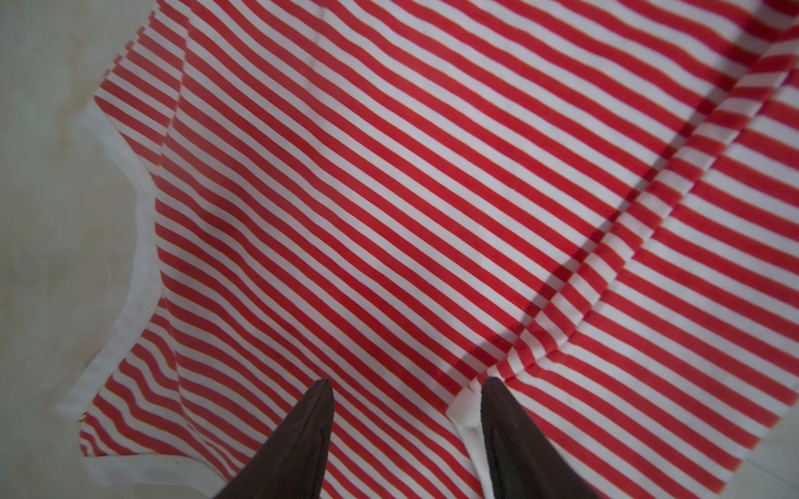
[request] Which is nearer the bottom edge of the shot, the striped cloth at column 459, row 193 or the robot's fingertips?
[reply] the robot's fingertips
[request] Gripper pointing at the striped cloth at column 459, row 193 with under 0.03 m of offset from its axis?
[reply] no
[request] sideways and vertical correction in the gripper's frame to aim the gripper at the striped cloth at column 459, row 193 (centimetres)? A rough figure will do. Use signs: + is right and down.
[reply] 2, -5
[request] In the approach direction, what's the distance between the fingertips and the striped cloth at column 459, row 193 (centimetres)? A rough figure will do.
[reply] 5
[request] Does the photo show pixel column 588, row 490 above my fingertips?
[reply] no
